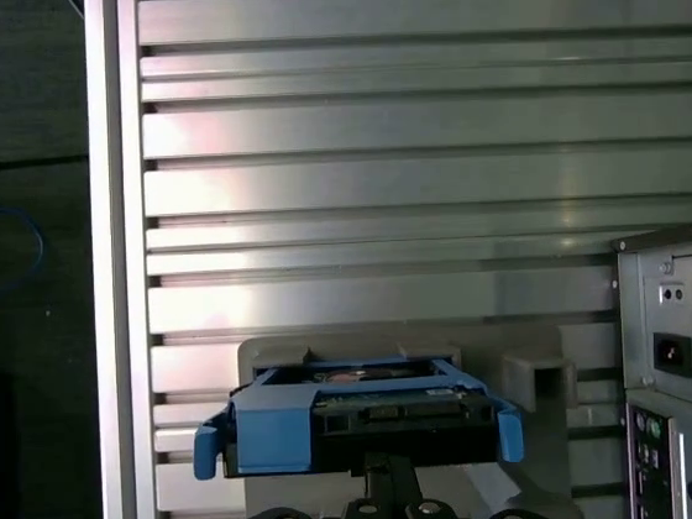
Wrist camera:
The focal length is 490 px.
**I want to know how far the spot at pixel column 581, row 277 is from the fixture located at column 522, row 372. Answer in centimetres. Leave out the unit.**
8.8

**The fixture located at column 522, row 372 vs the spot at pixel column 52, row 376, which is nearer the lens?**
fixture located at column 522, row 372

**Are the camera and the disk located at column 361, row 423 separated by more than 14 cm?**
yep

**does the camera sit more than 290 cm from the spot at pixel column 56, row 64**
nope

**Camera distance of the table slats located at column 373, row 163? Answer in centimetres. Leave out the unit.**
33.8

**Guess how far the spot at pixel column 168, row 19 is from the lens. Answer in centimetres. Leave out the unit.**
34.6

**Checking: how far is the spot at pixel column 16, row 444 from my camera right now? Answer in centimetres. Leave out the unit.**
113.0

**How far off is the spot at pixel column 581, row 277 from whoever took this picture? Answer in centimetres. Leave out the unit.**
33.1

